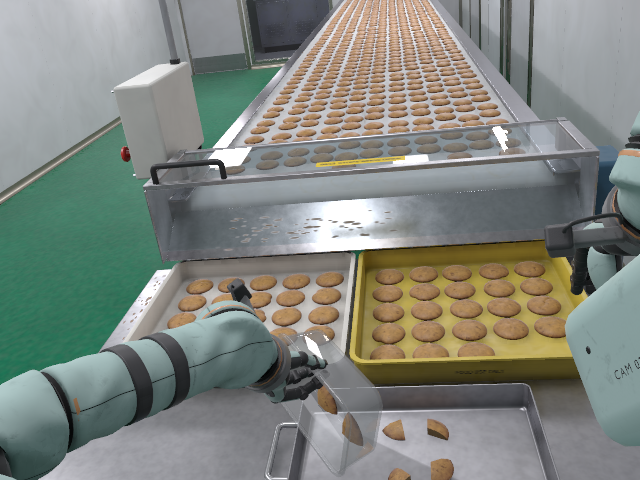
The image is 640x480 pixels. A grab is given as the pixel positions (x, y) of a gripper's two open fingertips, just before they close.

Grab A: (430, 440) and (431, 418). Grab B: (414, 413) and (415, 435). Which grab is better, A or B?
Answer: A

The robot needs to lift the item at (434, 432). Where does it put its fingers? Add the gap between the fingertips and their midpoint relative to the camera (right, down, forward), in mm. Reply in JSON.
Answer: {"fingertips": [[436, 445], [440, 416]], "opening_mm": 62, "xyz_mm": [184, 296, 938]}

